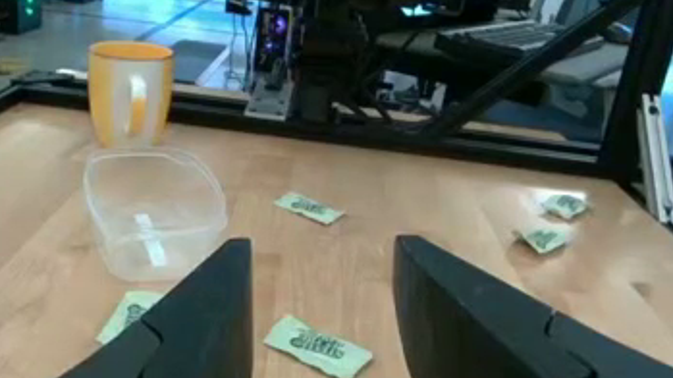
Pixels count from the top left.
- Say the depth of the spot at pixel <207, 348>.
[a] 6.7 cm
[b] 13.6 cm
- a
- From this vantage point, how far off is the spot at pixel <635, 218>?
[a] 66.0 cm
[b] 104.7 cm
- a
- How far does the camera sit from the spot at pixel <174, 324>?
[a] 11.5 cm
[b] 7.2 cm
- b
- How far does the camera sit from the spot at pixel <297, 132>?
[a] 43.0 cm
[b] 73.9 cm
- b
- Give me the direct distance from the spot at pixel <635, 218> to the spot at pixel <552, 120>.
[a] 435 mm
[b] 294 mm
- a
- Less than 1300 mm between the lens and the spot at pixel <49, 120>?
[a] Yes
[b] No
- a
